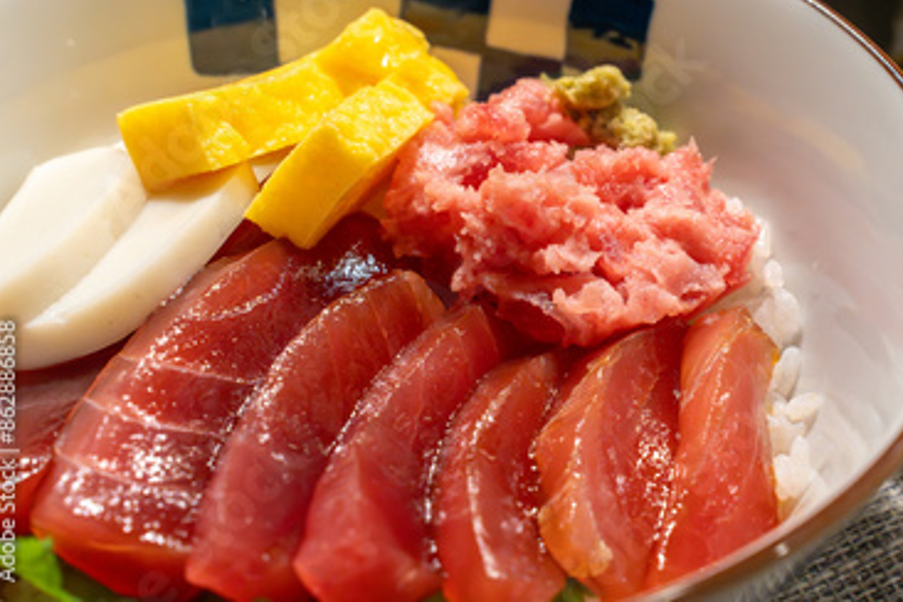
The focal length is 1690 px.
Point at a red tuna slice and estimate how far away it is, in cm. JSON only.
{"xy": [719, 447], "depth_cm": 30.1}
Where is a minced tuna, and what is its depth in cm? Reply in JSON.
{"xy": [563, 218], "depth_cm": 32.4}
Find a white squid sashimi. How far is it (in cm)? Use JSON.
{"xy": [139, 267], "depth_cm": 32.2}
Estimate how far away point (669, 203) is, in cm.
33.7
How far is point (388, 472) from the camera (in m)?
0.29
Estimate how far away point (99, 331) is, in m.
0.32
